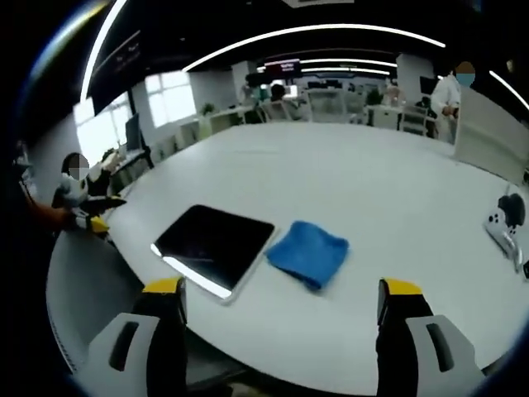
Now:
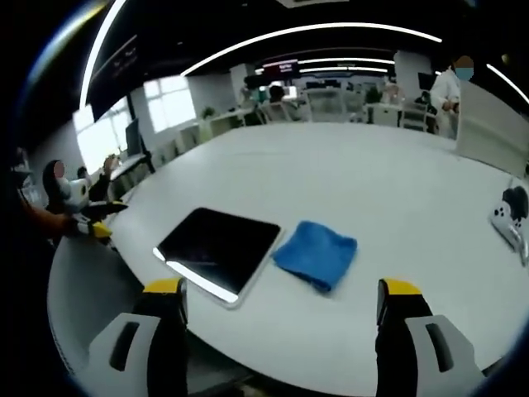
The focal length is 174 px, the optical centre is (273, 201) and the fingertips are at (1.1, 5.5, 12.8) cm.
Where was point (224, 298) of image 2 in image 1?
[218, 294]
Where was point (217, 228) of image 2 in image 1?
[214, 226]
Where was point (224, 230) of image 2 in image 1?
[220, 227]
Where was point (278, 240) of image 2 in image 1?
[272, 238]
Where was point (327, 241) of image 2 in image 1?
[321, 240]
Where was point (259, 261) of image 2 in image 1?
[253, 259]
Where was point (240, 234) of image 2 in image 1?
[235, 232]
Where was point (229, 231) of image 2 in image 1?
[225, 229]
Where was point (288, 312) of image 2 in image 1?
[280, 308]
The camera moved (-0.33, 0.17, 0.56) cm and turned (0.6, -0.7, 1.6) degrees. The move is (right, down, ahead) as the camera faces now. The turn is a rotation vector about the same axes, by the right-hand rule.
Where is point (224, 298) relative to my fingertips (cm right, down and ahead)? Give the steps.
In image 1: (218, 294)
Lens distortion: too large to triangulate
Depth ≈ 20.1 cm
Right of the camera ≈ -6.6 cm
Down from the camera ≈ 12.9 cm
Offset = (right, down, depth) - fingertips = (-6.6, 12.9, 20.1) - (1.1, 5.5, 12.8) = (-7.7, 7.4, 7.3) cm
Between the fingers? no
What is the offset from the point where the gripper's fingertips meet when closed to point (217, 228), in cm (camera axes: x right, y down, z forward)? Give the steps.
In image 1: (214, 226)
Lens distortion: small
With the camera's turn undone = (214, 226) rotated by (-0.6, 0.7, -1.6) degrees = (217, 229)
Shift in y = 229 - 228 = 1 px, too small to triangulate
Depth ≈ 32.3 cm
Right of the camera ≈ -10.8 cm
Down from the camera ≈ 5.2 cm
Offset = (right, down, depth) - fingertips = (-10.8, 5.2, 32.3) - (1.1, 5.5, 12.8) = (-11.9, -0.3, 19.5) cm
Between the fingers? no
